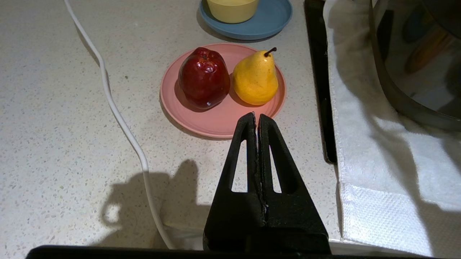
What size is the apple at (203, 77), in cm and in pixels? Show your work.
Real size ≈ 7.7 cm
Edge pixels: (190, 54), (218, 103)
Apparent size = √((218 − 190)² + (103 − 54)²) = 56 px
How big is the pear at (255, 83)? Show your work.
Real size ≈ 7.4 cm
Edge pixels: (254, 53), (256, 105)
Apparent size = √((256 − 254)² + (105 − 53)²) = 52 px
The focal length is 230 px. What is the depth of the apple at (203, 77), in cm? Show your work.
Depth = focal length × real size / apparent size = 230 × 7.7 / 56 = 31.6 cm
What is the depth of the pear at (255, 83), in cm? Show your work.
Depth = focal length × real size / apparent size = 230 × 7.4 / 52 = 32.7 cm
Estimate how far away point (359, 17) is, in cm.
46.8
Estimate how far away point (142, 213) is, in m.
0.274
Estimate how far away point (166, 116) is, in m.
0.348
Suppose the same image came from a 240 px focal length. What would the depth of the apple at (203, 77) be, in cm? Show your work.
Depth = focal length × real size / apparent size = 240 × 7.7 / 56 = 33.0 cm
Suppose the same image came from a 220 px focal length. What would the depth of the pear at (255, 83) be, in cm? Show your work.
Depth = focal length × real size / apparent size = 220 × 7.4 / 52 = 31.3 cm
